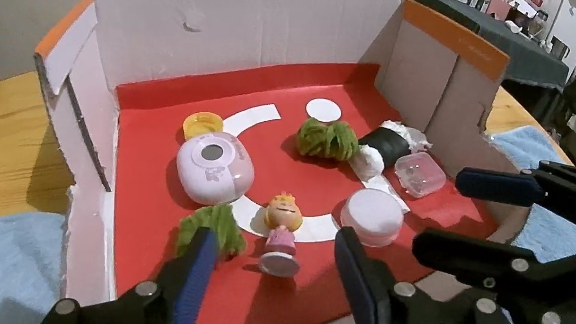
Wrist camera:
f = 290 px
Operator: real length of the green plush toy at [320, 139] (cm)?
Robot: Roughly 4.4 cm.
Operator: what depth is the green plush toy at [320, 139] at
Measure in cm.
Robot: The green plush toy at [320, 139] sits about 20.1 cm away.
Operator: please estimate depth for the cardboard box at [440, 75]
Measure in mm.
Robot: Close to 220 mm.
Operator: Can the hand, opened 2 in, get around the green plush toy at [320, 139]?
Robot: yep
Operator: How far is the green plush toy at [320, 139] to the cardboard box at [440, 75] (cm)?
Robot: It's about 13.2 cm.
